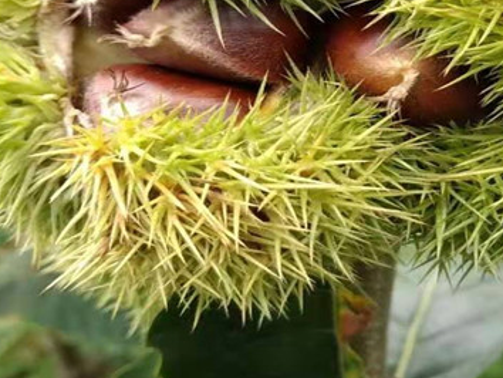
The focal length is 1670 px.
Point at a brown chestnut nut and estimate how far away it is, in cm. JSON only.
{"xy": [215, 43], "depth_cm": 23.1}
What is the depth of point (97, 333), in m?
0.435
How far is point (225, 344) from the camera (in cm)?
27.6
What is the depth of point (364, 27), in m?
0.239
